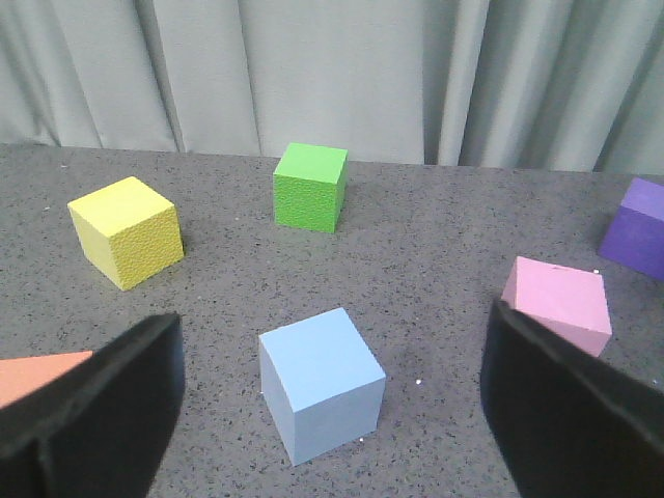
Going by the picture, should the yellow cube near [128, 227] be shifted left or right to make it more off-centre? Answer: left
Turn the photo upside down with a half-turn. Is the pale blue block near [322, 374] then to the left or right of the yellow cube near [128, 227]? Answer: left
